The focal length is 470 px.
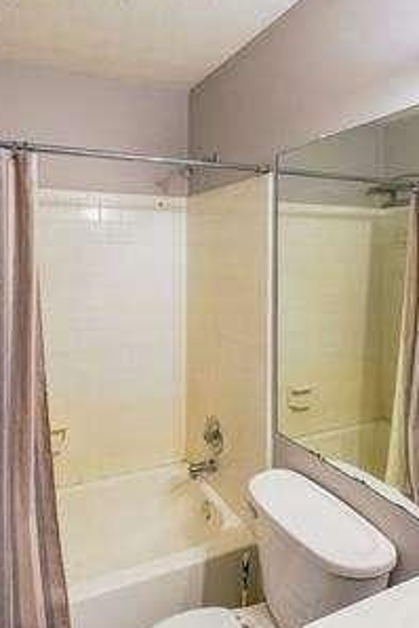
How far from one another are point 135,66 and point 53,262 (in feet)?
3.16

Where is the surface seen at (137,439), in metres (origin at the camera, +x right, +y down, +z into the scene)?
(-0.36, 0.60, 2.40)

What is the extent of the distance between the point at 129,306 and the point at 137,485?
856mm

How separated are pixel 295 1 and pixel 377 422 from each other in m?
1.39

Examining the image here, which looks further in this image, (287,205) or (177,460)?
(177,460)

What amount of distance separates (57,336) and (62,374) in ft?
0.58

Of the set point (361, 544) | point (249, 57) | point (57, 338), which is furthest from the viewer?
point (57, 338)

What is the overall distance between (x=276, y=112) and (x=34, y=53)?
1.08m

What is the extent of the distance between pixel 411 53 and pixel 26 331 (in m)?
1.30

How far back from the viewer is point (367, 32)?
128cm

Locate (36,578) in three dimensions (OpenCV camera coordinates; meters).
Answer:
(-0.52, 0.78, 1.49)

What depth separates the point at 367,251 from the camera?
141cm

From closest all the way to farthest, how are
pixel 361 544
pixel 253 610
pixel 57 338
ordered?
pixel 361 544
pixel 253 610
pixel 57 338

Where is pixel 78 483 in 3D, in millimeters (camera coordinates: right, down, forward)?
(-611, 770, 2282)

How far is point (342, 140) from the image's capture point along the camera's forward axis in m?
1.40

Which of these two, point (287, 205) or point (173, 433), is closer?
point (287, 205)

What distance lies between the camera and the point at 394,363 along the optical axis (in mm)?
1333

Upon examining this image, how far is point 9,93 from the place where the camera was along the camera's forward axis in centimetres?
201

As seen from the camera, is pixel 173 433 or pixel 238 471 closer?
pixel 238 471

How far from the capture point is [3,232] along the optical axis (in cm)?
134

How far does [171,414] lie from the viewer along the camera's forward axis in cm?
246

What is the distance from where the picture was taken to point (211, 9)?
5.14 feet

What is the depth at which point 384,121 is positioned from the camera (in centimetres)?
124
